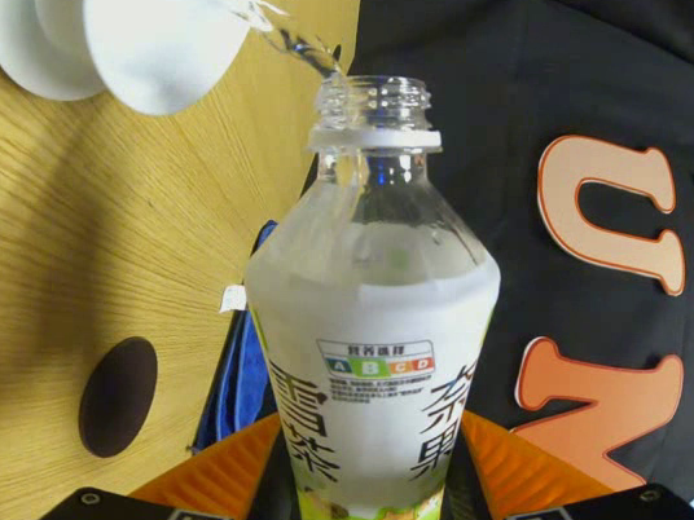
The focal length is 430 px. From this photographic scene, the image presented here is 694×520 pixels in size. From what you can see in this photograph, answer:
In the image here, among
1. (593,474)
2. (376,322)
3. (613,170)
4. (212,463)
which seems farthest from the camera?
(613,170)

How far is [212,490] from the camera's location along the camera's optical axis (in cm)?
8.4

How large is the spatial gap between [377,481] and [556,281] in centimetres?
51.3

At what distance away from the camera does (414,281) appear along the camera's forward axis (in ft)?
0.23

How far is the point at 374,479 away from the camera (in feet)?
0.30

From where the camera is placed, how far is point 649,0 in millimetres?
515

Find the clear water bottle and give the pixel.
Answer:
[370, 322]

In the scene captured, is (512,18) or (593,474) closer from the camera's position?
(593,474)

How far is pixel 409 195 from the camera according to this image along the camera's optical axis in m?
0.08

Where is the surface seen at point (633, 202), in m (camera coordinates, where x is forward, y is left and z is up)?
(0.557, -0.466, 0.098)

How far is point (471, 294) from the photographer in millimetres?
72

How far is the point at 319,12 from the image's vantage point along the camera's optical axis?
423 millimetres

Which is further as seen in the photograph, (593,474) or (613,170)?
(613,170)

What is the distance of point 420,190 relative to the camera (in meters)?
0.08

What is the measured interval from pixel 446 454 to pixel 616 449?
1.788ft

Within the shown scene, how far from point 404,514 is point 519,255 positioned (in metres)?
0.49

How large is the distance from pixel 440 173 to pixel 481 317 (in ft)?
1.72

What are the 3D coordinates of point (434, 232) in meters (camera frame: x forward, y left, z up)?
(0.077, -0.016, 0.006)
